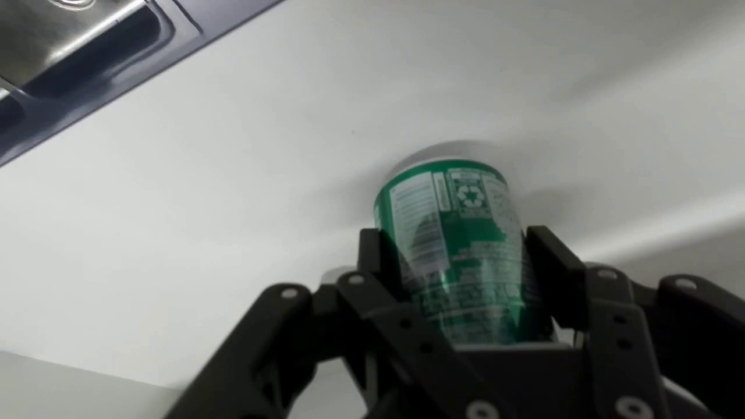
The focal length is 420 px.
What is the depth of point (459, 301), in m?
0.127
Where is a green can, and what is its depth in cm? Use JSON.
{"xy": [448, 200], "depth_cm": 14.6}
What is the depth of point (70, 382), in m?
0.322
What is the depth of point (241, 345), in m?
0.095
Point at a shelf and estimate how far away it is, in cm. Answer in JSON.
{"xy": [222, 203], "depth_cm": 18.9}
